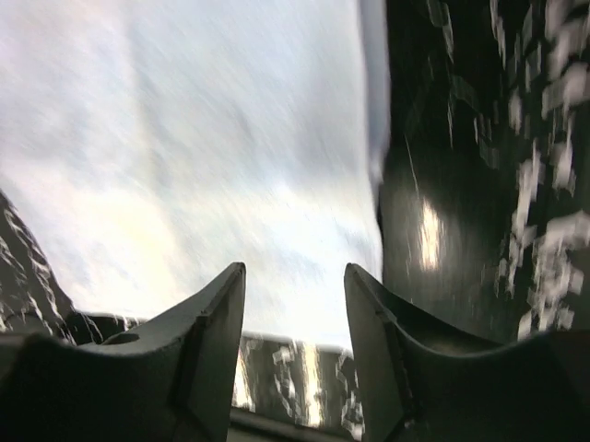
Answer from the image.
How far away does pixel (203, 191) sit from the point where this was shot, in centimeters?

27.3 cm

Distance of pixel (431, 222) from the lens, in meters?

0.225 m

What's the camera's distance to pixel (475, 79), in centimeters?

18.9 cm

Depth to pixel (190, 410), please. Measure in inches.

2.9 in

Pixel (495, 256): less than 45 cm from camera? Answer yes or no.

yes

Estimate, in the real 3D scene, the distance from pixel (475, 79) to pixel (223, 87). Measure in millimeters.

150 mm

